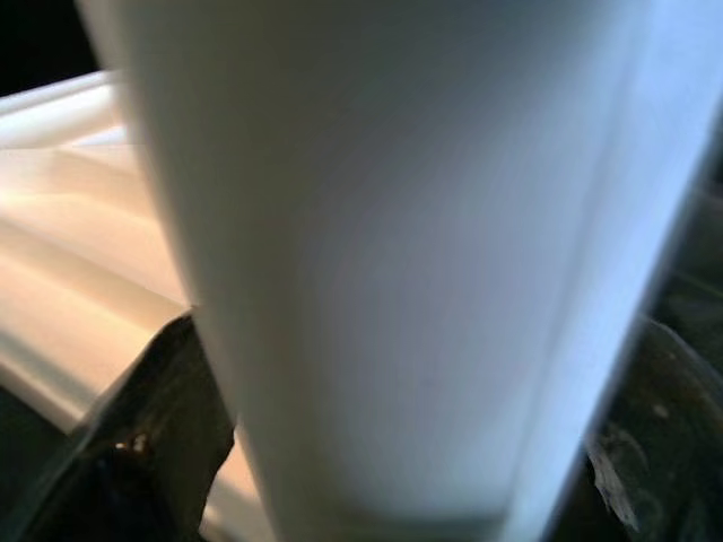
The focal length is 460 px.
- Find the distance between the spot at pixel [127, 480] and the camera. (Unit: mm)
= 58
- What's the depth of the spot at pixel [484, 452] in this frame, in mm?
= 58
- Is the spot at pixel [687, 460] in excess of 80 mm from the lens? Yes or no?
= No
- So how far away from us is the spot at pixel [303, 497] in this picture, in mm?
= 65
- Is the camera more than 330 mm away from the spot at pixel [77, 224]? Yes or no?
= No
- Need depth of the spot at pixel [354, 510] from the camera. (Unit: mm)
= 61
